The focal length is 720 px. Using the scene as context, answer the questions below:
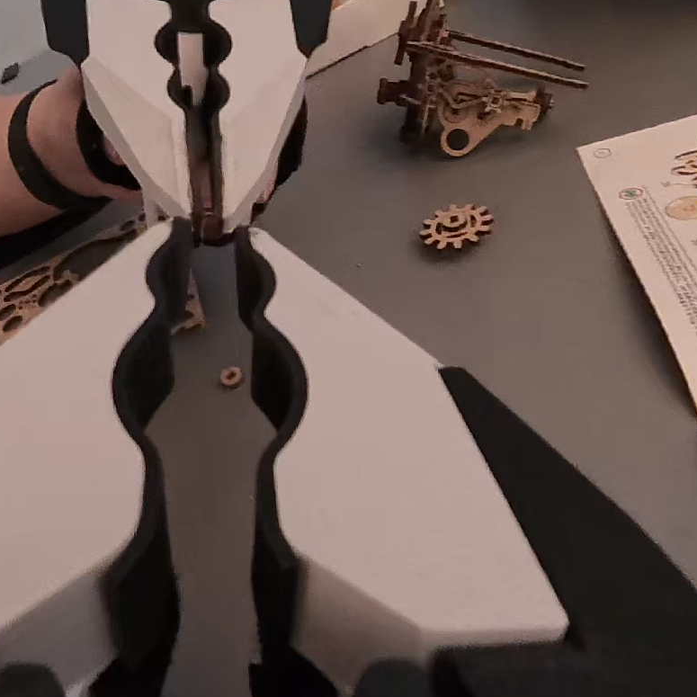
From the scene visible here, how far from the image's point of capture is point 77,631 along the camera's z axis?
0.067 meters

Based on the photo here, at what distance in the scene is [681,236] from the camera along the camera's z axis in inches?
10.90

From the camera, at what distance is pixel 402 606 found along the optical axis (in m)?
0.070

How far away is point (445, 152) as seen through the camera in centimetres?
35.6

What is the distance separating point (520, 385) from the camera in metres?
0.259

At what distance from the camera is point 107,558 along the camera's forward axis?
69mm

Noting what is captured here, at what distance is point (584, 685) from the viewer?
0.067 m

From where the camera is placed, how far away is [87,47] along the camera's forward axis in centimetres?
18.2
